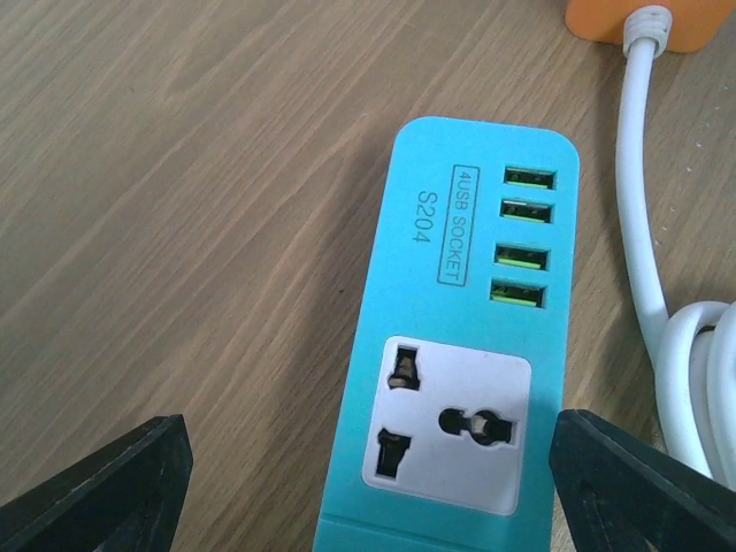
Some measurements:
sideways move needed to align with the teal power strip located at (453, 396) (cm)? 1.9 to the right
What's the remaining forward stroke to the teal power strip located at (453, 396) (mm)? 9
